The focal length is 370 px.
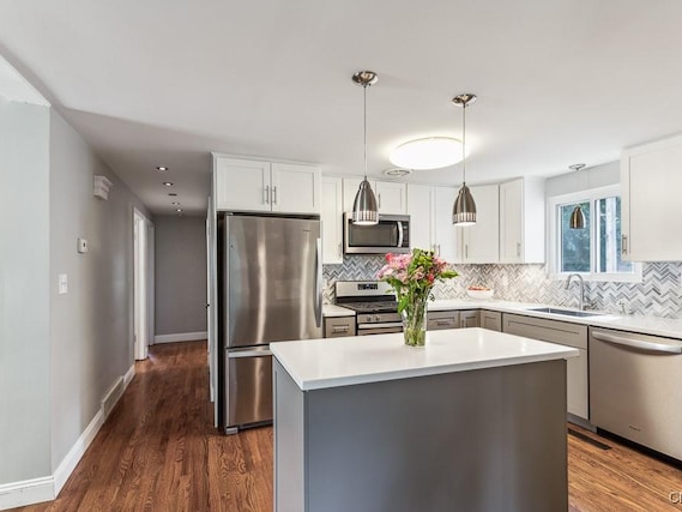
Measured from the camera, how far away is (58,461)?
7.00ft

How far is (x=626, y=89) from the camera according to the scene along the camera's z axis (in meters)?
1.96

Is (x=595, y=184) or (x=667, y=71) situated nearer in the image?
(x=667, y=71)

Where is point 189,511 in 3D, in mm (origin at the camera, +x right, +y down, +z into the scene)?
(-810, 1368, 1970)

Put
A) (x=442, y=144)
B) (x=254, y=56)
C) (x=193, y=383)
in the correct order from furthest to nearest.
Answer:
1. (x=193, y=383)
2. (x=442, y=144)
3. (x=254, y=56)

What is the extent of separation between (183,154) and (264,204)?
0.75m

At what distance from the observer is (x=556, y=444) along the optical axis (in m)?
1.84

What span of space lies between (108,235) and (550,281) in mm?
4338

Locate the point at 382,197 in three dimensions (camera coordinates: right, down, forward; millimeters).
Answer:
(442, -623, 3962)

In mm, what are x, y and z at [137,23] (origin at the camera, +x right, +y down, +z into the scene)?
(-765, -872, 1375)

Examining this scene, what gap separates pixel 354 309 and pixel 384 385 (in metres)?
1.97

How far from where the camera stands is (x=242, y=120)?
91.7 inches

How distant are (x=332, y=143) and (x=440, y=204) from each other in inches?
74.5

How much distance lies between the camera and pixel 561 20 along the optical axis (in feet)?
4.59

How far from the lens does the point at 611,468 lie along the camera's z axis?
2413 millimetres

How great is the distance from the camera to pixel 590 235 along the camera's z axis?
3.58 meters

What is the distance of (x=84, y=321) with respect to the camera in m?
2.64

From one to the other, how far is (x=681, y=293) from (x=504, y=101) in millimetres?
2190

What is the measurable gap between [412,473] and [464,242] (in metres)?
3.22

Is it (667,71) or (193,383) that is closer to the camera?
(667,71)

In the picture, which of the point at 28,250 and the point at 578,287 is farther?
the point at 578,287

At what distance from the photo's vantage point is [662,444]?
2.45 m

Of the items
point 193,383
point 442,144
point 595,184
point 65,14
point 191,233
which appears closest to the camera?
point 65,14
